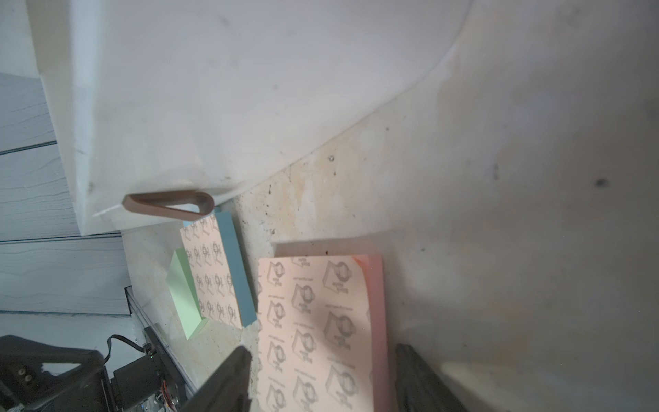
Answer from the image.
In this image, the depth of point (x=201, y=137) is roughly 6.4 centimeters.
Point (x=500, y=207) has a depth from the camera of 6.4 centimeters.
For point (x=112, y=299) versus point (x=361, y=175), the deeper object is point (x=112, y=299).
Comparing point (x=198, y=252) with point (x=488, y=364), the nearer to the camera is point (x=488, y=364).
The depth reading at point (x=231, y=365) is 7.9 centimeters.
